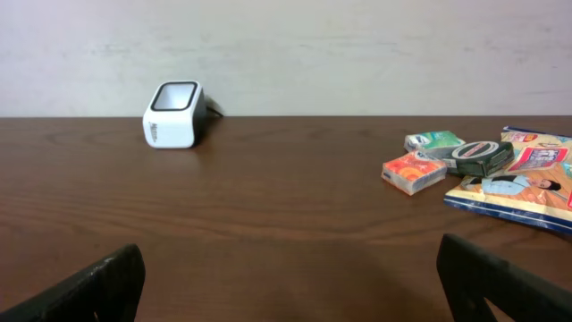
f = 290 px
Which is longer, physically speaking: the white barcode scanner @ column 175, row 113 or the orange Kleenex tissue pack @ column 416, row 170?
white barcode scanner
Quick one: in the image, is the orange Kleenex tissue pack @ column 416, row 170 down or up from the white barcode scanner @ column 175, row 113?
down
In the picture, would the orange Kleenex tissue pack @ column 416, row 170 be moved right or left to get to the white barcode scanner @ column 175, row 113?
left
